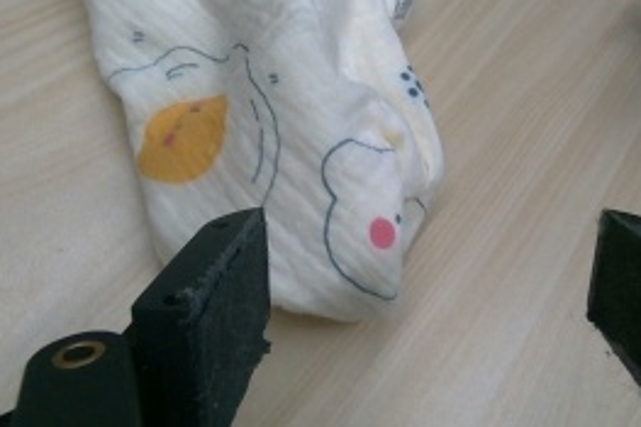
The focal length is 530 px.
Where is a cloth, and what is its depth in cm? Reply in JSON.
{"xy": [271, 118], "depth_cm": 14.6}
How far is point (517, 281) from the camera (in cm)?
20.7
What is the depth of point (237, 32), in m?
0.162
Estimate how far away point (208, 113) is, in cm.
15.6
